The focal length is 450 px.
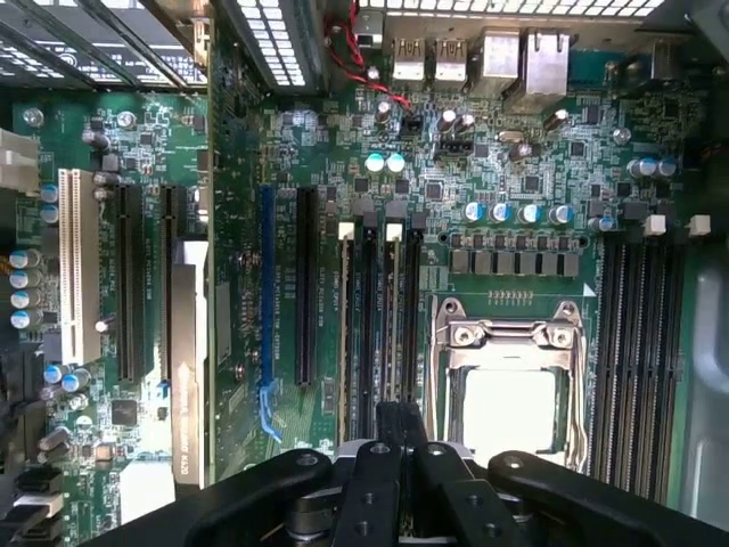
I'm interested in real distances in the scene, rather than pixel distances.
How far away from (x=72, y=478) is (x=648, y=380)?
0.927 feet

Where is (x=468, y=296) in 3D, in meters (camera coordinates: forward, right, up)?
(0.211, 0.049, -0.009)

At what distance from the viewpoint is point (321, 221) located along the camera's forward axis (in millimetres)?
208

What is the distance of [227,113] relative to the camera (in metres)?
0.148

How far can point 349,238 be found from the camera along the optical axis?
7.40 inches

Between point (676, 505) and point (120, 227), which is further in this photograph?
point (676, 505)

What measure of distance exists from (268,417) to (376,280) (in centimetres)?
7.9

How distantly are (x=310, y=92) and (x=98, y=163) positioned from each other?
0.335 feet

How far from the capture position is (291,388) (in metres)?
0.214

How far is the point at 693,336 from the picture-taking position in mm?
214

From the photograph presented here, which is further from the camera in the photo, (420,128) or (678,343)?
(678,343)

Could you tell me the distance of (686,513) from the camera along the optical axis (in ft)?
0.713

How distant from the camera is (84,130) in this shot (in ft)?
0.631

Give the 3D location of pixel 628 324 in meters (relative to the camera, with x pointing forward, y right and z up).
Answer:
(0.211, 0.125, -0.022)

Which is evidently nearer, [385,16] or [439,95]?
[385,16]

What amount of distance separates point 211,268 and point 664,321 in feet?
0.678

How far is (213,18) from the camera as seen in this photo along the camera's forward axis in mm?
132

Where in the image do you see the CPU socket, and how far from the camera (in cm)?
(507, 399), 20.8 cm
